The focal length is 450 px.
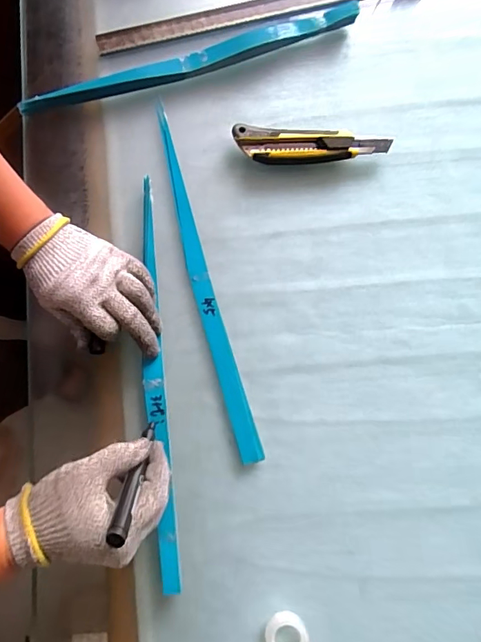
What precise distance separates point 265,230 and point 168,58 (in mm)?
217

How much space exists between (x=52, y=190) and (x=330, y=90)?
329mm

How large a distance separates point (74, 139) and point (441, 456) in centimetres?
49.6

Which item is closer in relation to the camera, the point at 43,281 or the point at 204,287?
the point at 43,281

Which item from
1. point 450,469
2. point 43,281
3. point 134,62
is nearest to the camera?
point 43,281

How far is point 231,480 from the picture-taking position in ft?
1.523

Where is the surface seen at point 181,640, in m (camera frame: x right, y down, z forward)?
(-0.061, 0.285, 0.452)

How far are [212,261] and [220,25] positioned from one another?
0.267 m

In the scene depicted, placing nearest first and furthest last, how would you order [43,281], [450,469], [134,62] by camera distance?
[43,281]
[134,62]
[450,469]

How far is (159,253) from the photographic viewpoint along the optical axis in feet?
1.510

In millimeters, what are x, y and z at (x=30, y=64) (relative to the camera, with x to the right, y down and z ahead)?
(-244, -299, 446)

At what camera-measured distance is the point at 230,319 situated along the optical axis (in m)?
0.475

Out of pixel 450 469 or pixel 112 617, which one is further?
pixel 450 469

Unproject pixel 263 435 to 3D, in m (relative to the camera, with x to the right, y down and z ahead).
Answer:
(0.016, 0.108, 0.475)

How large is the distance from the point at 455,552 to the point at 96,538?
1.126 feet

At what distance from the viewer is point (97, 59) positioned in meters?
0.447

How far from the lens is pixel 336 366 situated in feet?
1.597

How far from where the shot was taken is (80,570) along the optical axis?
116.5 cm

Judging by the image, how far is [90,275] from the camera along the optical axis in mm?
386

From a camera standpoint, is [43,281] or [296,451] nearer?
[43,281]

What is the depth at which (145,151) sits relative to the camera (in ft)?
1.472

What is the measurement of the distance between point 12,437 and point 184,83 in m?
1.034

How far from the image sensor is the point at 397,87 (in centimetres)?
50.6
